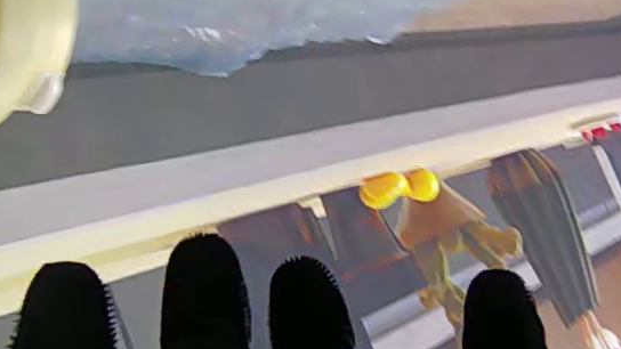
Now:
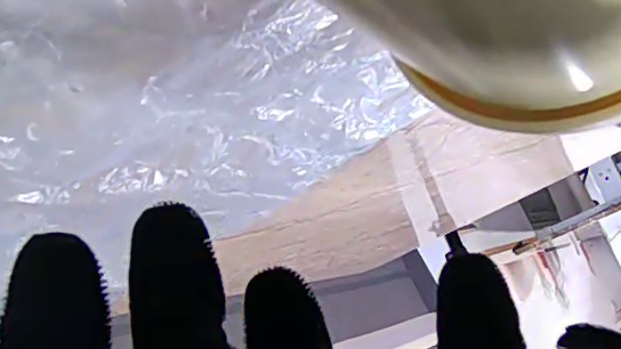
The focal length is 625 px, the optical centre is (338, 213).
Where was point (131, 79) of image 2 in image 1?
out of view
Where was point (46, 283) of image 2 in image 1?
on the gripper
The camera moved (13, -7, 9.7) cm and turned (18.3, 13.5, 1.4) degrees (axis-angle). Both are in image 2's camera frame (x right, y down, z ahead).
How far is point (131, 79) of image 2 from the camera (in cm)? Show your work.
Match in image 1: out of view, so can't triangulate
Depth by eye: about 21.4 cm
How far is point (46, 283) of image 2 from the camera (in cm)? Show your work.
Match in image 1: it moves with the camera, so can't triangulate
Depth by eye: about 11.0 cm
